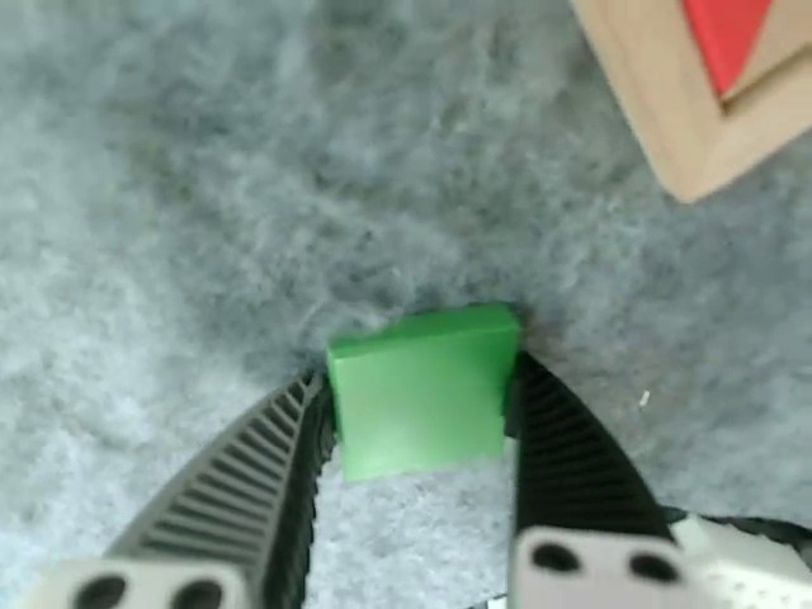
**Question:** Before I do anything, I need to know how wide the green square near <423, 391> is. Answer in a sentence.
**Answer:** From the image, the width of the green square near <423, 391> is estimated at 4 cm.

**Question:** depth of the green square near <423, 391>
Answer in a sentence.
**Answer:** The distance from the camera to the green square near <423, 391> is 11 cm.

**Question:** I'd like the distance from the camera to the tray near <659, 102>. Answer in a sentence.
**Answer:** The range from the camera to the tray near <659, 102> is 8 cm.

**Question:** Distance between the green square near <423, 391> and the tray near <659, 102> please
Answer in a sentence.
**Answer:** The 3D distance between the green square near <423, 391> and the tray near <659, 102> comes to 6 cm.

